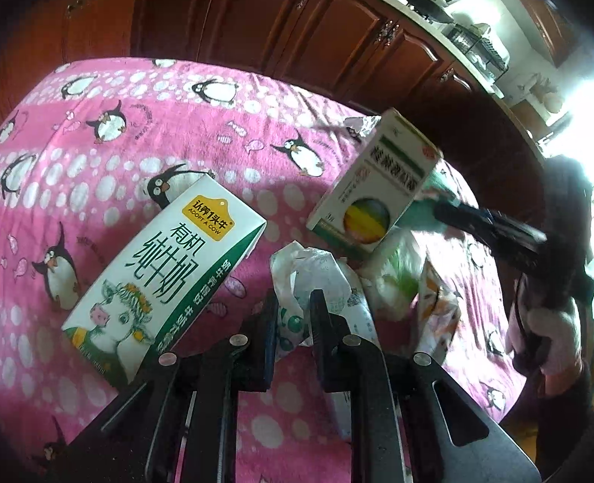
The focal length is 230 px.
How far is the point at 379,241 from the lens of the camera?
166 mm

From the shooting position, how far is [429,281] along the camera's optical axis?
0.161 m

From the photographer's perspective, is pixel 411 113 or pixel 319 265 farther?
pixel 411 113

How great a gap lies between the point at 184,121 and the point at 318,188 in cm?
14.0

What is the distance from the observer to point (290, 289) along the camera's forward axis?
113 millimetres

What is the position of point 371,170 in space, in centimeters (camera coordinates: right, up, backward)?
(4.9, 4.7, -14.3)

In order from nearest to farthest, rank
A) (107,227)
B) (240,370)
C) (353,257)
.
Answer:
(240,370) < (107,227) < (353,257)

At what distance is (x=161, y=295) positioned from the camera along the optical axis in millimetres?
89

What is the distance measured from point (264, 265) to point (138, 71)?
0.281 meters

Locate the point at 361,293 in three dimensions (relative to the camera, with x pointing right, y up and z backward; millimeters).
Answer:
(46, -37, -157)

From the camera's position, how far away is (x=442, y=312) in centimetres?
14.9

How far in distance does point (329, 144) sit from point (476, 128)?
1.484 metres

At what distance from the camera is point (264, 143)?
0.655 feet

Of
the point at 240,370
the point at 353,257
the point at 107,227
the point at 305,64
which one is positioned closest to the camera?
the point at 240,370

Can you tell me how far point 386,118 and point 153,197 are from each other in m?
0.166

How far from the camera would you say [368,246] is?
0.168 m

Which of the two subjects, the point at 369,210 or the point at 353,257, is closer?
the point at 369,210

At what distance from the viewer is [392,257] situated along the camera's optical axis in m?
0.165

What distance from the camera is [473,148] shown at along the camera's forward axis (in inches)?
41.58

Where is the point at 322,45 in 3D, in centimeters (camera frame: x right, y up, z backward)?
(12.4, 92.3, -80.5)

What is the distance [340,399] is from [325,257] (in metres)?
0.090

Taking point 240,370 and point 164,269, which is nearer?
point 240,370

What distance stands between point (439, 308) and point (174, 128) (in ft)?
0.864
